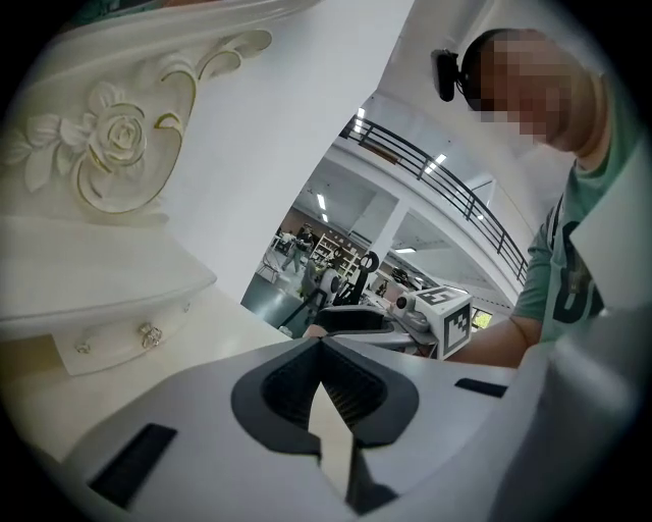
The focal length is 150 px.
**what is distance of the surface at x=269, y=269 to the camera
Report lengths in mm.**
Approx. 2530mm

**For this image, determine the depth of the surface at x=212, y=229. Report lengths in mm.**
Approx. 293mm

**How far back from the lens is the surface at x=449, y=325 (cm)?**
Approx. 13.9cm

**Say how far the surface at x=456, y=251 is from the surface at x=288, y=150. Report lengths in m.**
Approx. 3.181m

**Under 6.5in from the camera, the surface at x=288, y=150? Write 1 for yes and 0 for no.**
0

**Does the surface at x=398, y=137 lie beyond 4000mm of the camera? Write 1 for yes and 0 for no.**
0

